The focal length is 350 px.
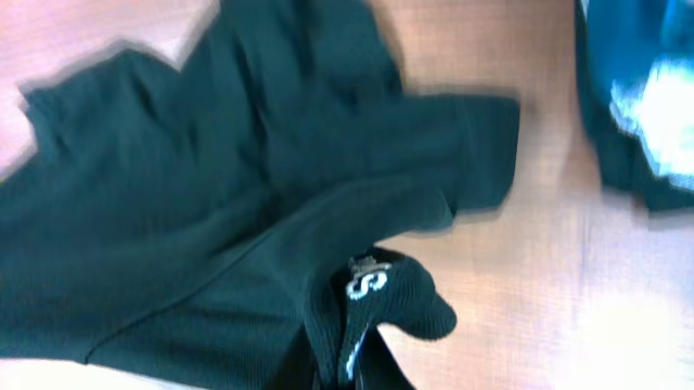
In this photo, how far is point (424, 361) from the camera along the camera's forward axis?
311mm

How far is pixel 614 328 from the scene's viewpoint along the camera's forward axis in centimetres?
26.6

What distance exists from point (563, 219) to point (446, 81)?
14.8cm

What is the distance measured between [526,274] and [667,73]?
0.17 meters

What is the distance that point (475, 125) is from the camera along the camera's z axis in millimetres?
287

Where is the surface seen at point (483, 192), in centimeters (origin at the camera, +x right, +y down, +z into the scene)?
(11.4, -0.1, 28.7)

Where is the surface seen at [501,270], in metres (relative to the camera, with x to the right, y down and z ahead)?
(0.131, 0.063, 0.291)

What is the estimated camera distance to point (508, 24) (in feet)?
0.95

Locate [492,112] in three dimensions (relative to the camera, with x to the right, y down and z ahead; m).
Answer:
(0.121, -0.067, 0.285)

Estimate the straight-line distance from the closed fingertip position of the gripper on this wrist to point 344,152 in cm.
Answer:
23.3

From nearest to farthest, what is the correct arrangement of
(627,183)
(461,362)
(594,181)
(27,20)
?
1. (627,183)
2. (594,181)
3. (461,362)
4. (27,20)

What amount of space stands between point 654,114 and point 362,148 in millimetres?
196

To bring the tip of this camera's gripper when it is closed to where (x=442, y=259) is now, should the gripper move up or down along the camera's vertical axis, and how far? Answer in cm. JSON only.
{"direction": "down", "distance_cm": 2.2}

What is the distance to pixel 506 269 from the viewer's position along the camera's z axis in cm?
29.0

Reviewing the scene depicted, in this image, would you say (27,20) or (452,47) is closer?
(452,47)

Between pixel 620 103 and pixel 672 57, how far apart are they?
0.121ft

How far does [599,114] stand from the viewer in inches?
9.94

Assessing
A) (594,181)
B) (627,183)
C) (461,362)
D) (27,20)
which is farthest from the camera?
(27,20)

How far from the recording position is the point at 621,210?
26.5 cm

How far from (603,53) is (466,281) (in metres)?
0.19

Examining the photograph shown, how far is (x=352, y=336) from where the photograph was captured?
7.3 cm

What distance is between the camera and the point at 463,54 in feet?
0.99

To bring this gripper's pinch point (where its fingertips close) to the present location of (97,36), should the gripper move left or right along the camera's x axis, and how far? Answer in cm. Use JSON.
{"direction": "left", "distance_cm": 30.9}

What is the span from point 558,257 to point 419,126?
154 mm

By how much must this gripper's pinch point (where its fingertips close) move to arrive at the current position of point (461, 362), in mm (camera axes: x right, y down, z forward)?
(101, 110, 206)

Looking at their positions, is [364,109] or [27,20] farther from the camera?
[27,20]
